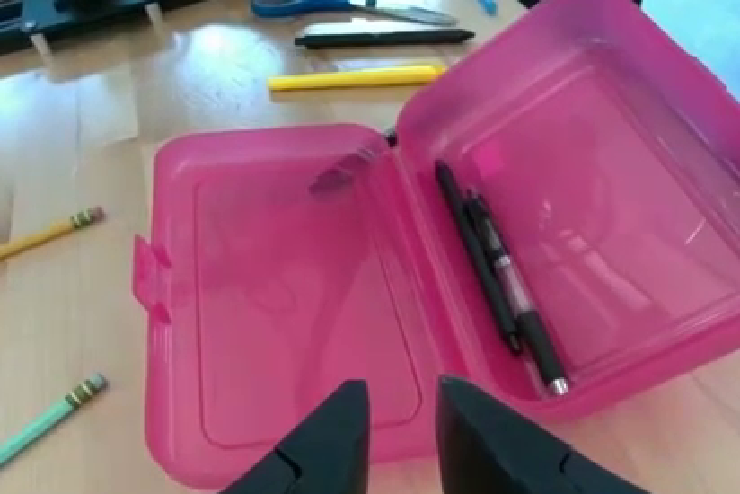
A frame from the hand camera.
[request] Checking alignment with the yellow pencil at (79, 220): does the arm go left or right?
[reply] left
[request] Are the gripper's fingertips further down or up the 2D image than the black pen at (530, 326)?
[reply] down
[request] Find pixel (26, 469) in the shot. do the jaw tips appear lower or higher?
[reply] higher
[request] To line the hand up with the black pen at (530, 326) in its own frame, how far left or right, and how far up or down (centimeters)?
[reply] right: 7.8 cm, down: 4.8 cm
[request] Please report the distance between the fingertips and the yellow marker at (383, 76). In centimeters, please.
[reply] 37.4 cm
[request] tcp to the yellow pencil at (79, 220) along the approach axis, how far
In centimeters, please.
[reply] 28.4 cm
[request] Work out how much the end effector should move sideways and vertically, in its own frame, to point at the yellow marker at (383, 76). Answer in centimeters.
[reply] right: 1.8 cm, up: 6.7 cm
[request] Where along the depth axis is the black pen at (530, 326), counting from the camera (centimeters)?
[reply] 27.3 cm
